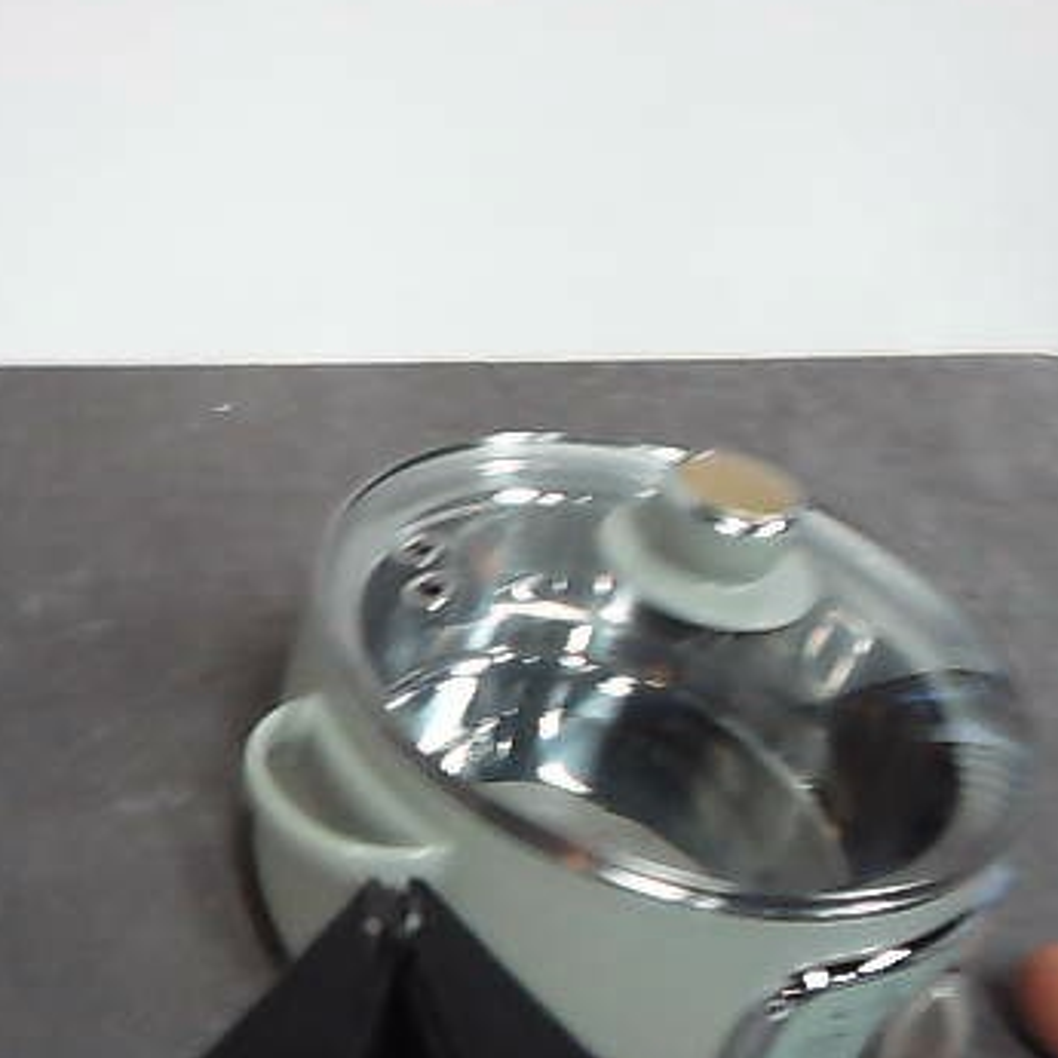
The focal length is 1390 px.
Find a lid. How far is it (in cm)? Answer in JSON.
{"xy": [667, 728], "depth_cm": 54.5}
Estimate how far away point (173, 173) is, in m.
0.756
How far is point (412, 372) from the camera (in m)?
0.871
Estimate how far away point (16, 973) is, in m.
0.466
